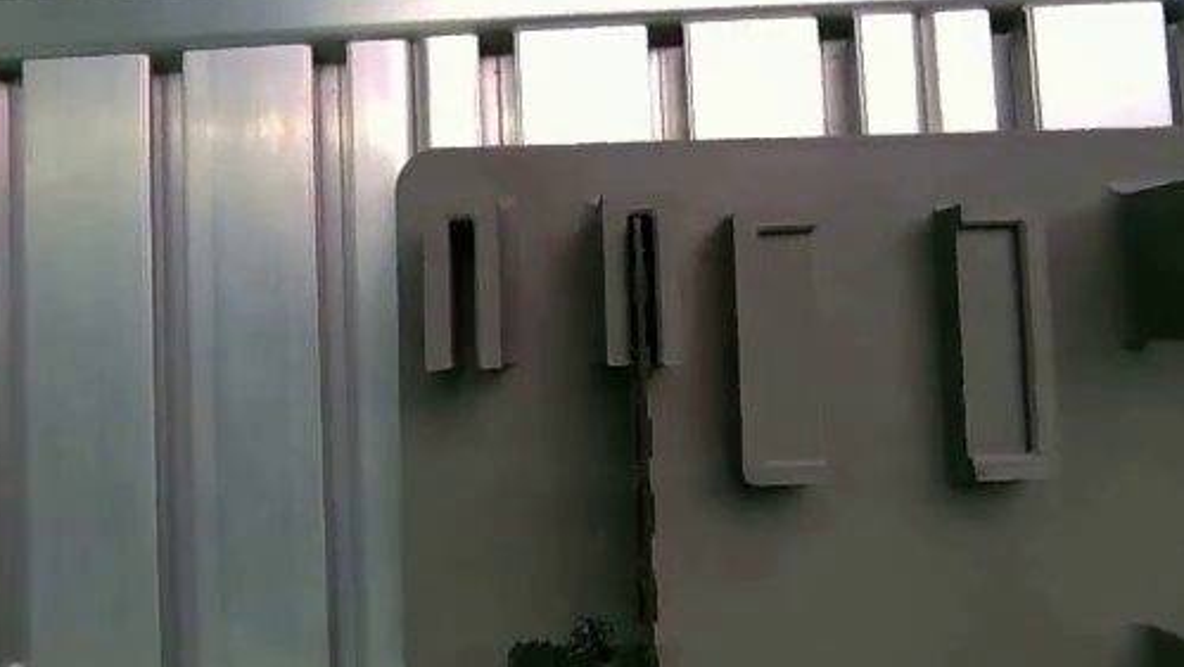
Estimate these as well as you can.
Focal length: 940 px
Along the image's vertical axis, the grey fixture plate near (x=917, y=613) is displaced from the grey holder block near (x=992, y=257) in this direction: down.
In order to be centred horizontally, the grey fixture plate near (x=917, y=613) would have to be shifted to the left.
